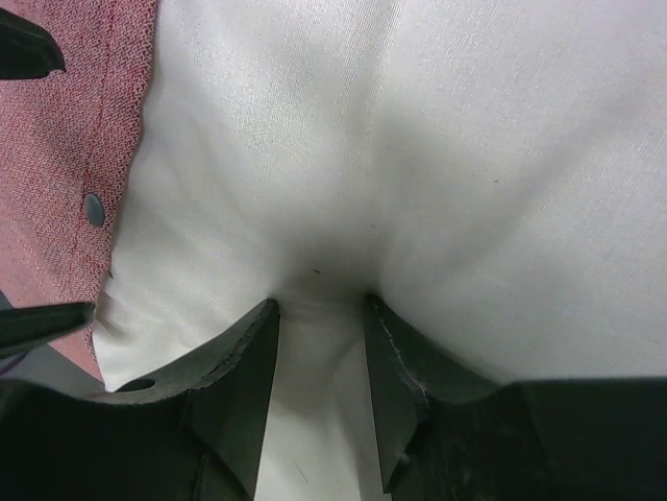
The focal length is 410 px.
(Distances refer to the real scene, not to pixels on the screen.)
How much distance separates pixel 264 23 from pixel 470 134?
6.2 centimetres

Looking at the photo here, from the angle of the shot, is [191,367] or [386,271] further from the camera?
[386,271]

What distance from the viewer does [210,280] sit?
0.508 ft

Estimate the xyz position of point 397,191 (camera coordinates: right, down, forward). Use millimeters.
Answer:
(16, -15, 107)

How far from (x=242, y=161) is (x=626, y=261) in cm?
10.5

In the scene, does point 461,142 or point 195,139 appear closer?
point 461,142

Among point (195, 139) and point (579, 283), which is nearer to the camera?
point (579, 283)

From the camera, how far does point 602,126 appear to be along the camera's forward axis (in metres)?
0.084

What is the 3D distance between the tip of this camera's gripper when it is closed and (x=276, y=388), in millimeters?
37

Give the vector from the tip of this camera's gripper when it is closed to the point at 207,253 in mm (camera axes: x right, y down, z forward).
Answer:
(-42, -18, 2)

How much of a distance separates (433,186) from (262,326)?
0.059 metres

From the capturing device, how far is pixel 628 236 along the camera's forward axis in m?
0.086

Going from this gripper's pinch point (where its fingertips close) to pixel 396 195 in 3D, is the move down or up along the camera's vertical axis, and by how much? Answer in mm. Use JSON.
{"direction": "up", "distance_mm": 33}

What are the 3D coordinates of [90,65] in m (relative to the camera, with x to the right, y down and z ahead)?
(-0.089, -0.067, 0.148)

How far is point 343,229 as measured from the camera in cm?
11.8

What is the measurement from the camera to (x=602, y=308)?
0.300ft

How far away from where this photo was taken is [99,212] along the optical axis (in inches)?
6.82

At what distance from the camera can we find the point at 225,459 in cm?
7.8

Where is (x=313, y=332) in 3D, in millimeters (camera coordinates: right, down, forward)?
(-8, 28, 143)

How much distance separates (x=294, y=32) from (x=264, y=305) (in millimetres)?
80

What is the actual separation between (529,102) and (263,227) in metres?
0.081

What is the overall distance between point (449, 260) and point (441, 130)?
33mm

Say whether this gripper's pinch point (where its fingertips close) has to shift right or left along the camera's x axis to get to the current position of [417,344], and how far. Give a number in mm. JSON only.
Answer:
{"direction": "right", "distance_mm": 25}

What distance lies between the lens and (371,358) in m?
0.121

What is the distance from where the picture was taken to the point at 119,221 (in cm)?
17.2
